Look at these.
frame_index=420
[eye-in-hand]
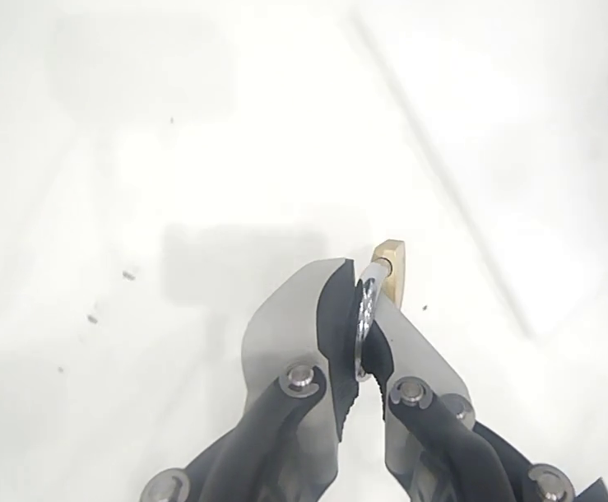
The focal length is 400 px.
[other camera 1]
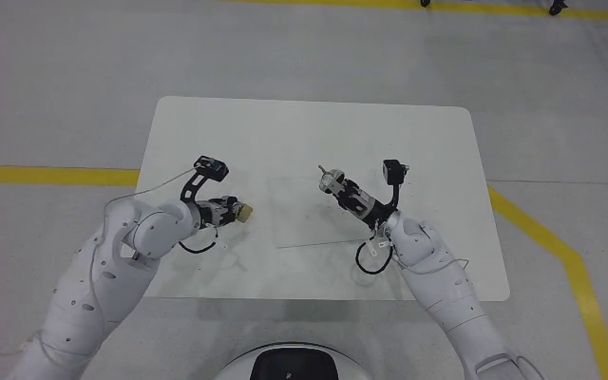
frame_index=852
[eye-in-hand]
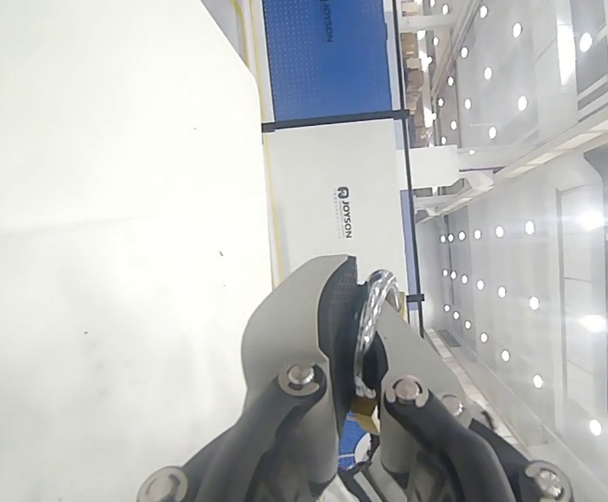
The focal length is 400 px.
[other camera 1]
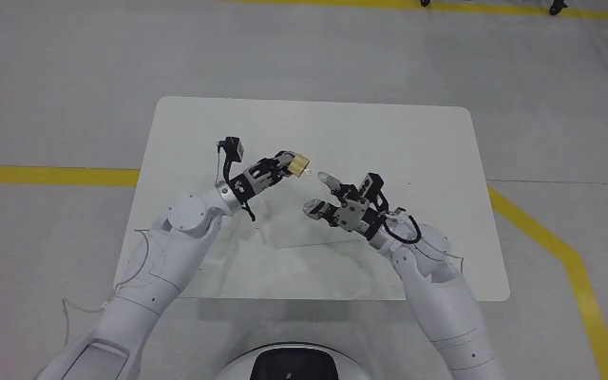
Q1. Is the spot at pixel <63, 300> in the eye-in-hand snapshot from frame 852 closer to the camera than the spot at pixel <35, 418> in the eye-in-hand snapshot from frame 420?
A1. no

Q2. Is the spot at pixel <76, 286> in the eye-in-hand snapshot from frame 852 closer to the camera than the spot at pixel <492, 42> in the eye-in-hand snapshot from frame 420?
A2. no

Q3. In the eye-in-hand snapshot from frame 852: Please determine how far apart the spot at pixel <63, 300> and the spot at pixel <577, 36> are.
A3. about 5841 mm

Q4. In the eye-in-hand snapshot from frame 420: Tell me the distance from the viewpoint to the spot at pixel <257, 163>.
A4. about 190 mm

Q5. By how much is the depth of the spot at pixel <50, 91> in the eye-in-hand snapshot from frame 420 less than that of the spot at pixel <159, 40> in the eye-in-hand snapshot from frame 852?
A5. 201 mm

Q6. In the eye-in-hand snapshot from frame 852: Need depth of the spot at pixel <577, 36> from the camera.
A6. about 4299 mm

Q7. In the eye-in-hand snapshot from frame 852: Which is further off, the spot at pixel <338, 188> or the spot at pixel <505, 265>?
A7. the spot at pixel <505, 265>

